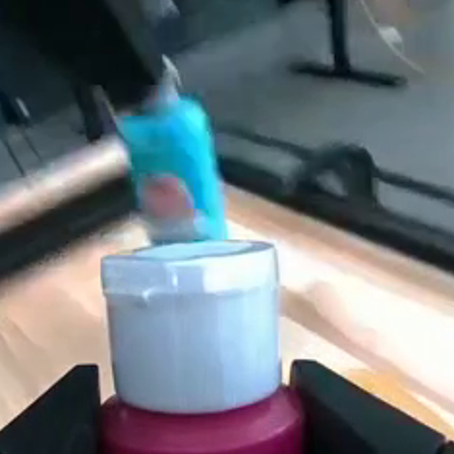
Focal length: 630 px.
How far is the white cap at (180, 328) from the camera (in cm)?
9.4
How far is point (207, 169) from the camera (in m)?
0.364
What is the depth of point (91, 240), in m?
0.552
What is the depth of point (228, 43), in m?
3.973
